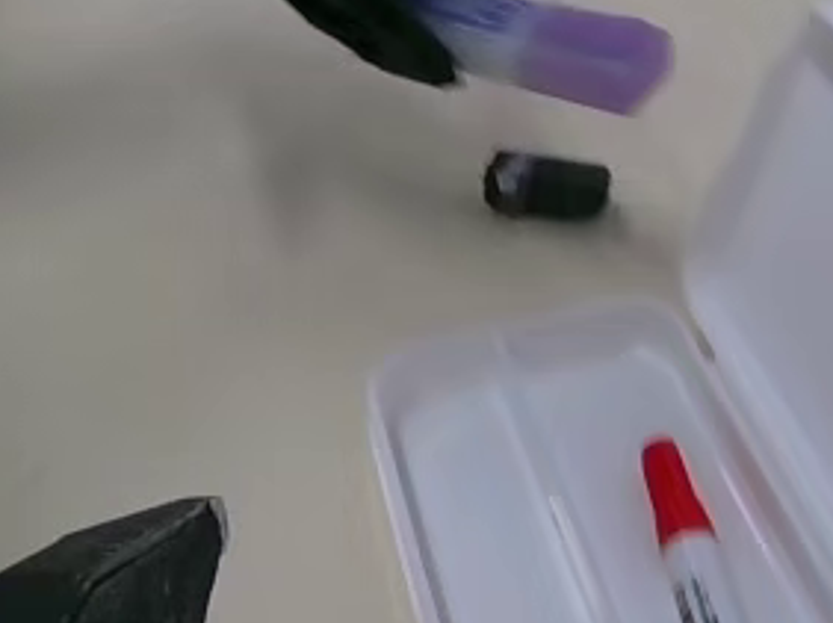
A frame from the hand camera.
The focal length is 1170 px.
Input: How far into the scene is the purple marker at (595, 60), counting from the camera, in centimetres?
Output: about 28.4 centimetres
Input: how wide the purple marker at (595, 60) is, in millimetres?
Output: about 21 millimetres
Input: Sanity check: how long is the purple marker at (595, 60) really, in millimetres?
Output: about 63 millimetres
